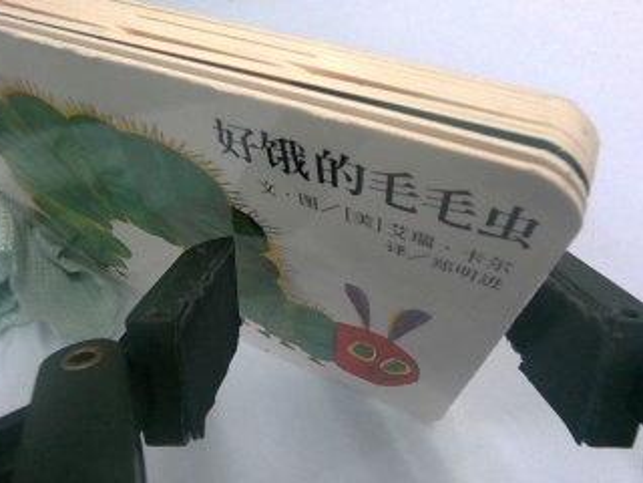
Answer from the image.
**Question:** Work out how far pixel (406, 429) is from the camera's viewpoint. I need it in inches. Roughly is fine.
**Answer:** 6 in

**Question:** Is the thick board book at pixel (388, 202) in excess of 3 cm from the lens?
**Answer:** yep

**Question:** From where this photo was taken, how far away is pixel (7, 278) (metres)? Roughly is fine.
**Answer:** 0.18 m

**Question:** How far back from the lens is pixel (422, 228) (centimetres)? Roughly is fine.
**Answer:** 6 cm

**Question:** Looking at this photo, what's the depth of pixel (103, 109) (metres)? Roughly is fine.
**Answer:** 0.07 m

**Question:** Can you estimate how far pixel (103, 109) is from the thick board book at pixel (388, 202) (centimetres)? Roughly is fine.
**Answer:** 5 cm

